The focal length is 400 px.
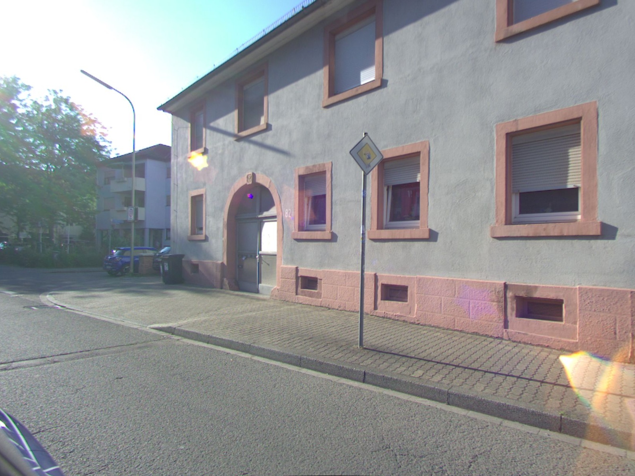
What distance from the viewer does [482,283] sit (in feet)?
19.9

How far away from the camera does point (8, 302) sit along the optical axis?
11.1m

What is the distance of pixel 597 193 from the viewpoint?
4986 mm

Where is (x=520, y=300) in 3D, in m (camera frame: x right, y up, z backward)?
(2.96, -0.89, -5.66)

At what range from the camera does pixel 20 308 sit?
9984 millimetres

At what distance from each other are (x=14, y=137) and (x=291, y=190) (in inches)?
1455

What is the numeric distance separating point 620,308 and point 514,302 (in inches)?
50.8

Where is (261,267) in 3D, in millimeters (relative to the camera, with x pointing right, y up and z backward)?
(-1612, -835, -11618)

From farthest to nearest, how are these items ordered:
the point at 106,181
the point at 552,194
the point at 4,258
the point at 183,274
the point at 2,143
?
the point at 106,181
the point at 2,143
the point at 4,258
the point at 183,274
the point at 552,194

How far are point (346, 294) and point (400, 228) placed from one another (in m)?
1.89

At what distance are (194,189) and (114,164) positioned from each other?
93.7ft

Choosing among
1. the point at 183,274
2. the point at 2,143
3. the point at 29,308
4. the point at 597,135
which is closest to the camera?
the point at 597,135

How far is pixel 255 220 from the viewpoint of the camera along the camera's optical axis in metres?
11.9

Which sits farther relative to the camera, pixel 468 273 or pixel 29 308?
pixel 29 308

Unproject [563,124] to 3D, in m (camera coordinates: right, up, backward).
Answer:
(3.51, 1.57, -5.50)

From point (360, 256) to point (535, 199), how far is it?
3.42m

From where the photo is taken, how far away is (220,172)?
12958 mm

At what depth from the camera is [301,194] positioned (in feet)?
32.4

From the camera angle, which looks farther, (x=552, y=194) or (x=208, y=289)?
(x=208, y=289)

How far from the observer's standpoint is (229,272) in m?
12.7

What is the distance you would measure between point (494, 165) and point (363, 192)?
282cm

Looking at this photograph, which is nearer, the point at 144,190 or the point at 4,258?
the point at 4,258

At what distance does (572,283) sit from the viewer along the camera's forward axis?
514cm
